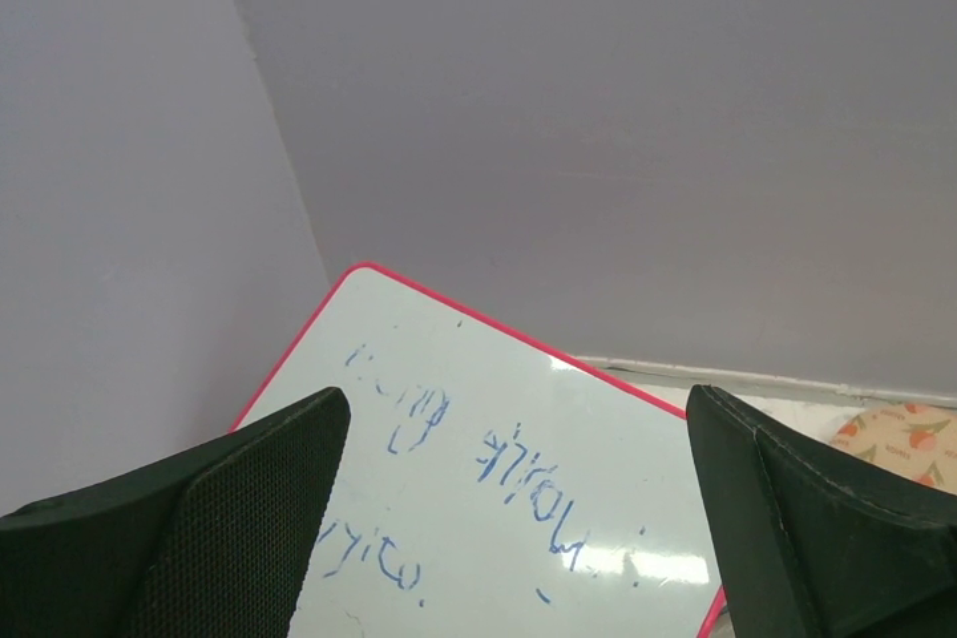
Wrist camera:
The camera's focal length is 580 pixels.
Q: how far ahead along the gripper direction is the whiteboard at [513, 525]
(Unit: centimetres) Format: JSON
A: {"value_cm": 7}
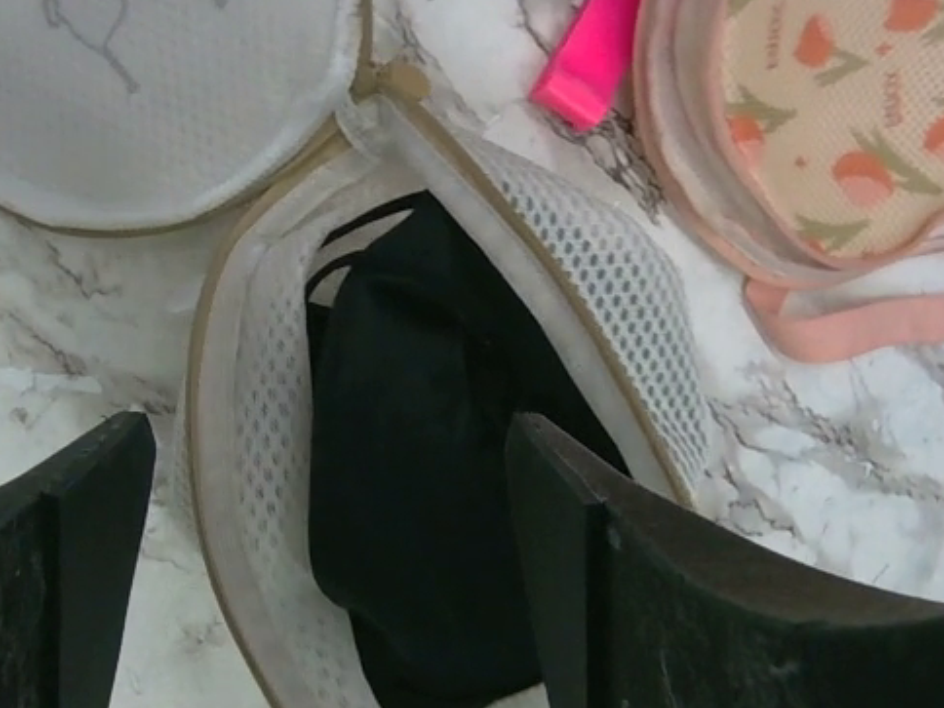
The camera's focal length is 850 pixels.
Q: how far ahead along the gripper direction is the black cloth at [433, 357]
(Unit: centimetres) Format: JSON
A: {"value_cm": 5}
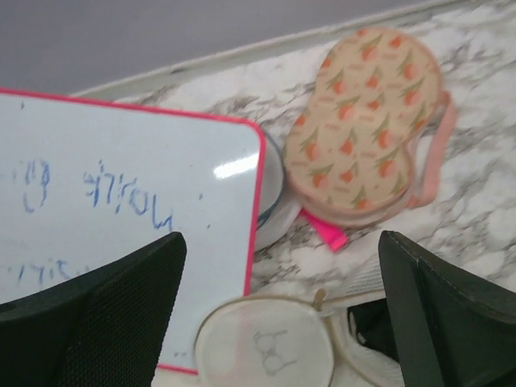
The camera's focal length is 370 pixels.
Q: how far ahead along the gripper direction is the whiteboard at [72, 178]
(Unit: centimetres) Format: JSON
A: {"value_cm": 20}
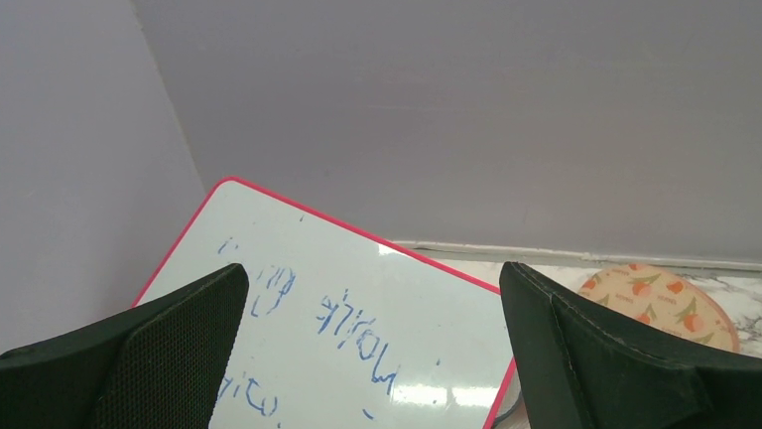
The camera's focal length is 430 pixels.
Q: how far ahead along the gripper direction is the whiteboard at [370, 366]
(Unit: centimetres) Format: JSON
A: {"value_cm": 7}
